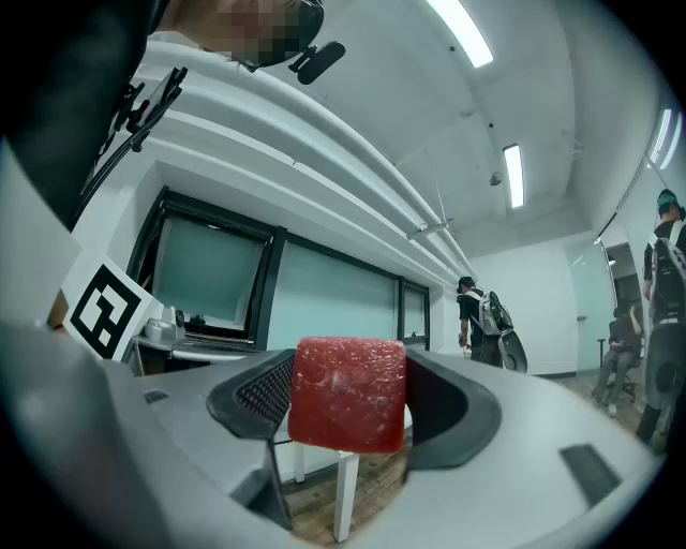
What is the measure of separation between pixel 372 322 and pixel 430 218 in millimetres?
1247

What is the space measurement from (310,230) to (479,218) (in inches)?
143.39

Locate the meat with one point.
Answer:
(349, 392)

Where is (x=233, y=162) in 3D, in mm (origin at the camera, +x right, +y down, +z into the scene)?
(-681, -682, 759)

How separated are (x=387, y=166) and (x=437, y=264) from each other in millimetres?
1851

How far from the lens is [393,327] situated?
207.4 centimetres

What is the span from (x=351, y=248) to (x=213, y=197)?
115.7 cm

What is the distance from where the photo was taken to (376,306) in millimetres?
1908

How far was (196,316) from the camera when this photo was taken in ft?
2.760

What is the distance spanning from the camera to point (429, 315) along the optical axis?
263.6cm

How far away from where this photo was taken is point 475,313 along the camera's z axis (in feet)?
4.541

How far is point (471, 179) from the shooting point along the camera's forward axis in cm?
203.5

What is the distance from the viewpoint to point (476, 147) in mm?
1528

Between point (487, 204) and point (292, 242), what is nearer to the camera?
point (292, 242)

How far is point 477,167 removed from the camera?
5.944 ft

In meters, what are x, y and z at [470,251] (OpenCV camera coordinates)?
(2.820, -0.517, 3.127)

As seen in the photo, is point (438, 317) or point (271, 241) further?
point (438, 317)
